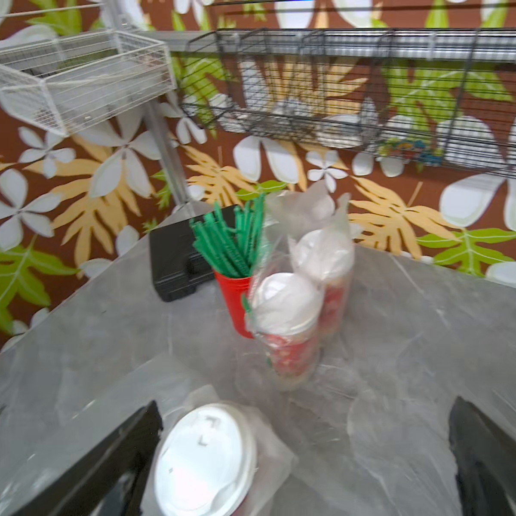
The separation between the fingertips and the white lid near (x=326, y=264) measures 323 millimeters.
